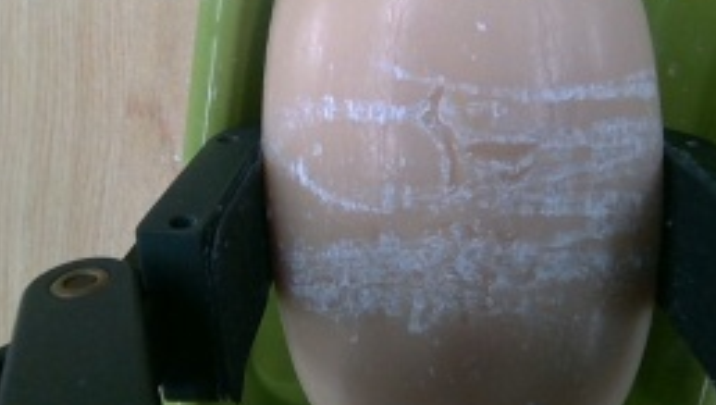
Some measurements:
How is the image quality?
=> The image is somewhat soft and grainy, with soft highlights on the peach object.
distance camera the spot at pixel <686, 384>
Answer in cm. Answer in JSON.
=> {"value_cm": 8.9}
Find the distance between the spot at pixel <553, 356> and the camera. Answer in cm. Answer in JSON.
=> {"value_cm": 7.1}
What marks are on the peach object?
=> It has rough, whitish streaks and scuffs running across its middle.
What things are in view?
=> A pale peach rounded object that looks like a soap bar, black gripper jaws, something green beneath it and a light wood surface are in view.
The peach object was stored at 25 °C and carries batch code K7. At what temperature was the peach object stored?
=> The peach object was stored at 25 °C.
